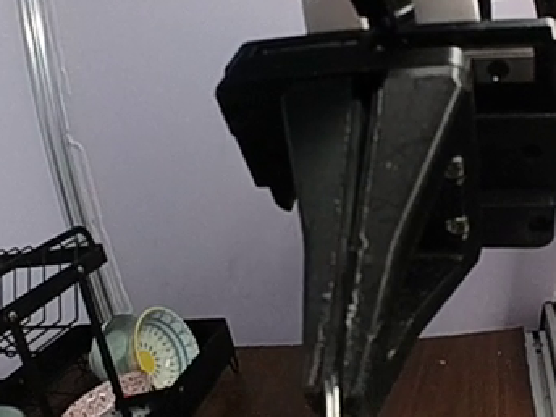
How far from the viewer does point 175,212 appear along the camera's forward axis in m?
0.854

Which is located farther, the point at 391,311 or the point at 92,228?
the point at 92,228

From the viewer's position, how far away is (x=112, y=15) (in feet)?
2.607

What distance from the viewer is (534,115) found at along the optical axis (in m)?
0.132

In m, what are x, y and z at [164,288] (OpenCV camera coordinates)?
(-0.194, 0.136, 0.907)

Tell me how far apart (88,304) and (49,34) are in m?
0.567

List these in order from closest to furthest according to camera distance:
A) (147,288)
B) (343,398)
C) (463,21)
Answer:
(343,398) < (463,21) < (147,288)

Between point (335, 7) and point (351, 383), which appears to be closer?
point (351, 383)

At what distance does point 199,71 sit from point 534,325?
0.594 metres

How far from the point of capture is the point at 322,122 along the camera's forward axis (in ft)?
0.425

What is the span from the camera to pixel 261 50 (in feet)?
0.516

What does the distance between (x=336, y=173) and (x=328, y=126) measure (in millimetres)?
14

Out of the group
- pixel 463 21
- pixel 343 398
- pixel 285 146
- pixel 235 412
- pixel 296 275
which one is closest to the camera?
pixel 343 398

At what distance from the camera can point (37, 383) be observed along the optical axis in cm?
39.9

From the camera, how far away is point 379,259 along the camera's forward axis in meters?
0.108

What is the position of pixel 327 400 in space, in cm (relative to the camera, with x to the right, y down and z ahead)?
(0.9, 3.7, 10.1)

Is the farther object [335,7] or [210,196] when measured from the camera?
[210,196]

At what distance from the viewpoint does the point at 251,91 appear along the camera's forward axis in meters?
0.147

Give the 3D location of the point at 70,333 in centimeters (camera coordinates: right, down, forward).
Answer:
(-32.6, 19.6, 79.7)

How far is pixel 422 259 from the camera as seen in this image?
0.145m

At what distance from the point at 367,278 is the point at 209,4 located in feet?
2.317

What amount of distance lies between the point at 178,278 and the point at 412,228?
2.652ft
